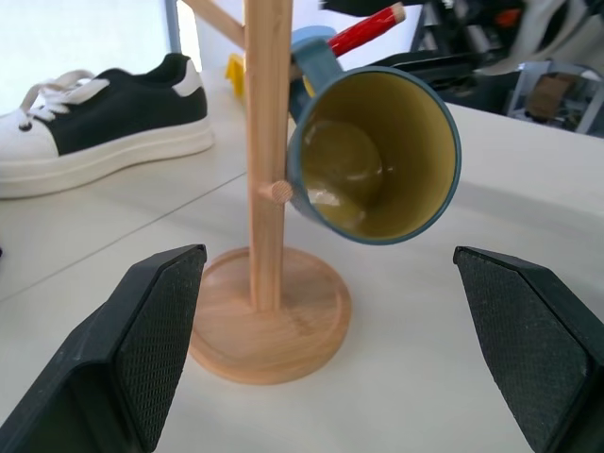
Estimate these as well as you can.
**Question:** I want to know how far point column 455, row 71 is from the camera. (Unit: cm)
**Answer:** about 22.5 cm

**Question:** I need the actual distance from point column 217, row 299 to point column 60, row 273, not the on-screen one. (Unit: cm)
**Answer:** about 13.2 cm

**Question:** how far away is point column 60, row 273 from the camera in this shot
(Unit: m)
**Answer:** about 0.290 m

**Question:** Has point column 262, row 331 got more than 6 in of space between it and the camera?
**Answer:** yes

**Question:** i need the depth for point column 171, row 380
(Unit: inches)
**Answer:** about 3.0 in

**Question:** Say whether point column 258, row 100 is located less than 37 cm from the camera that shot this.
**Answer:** yes

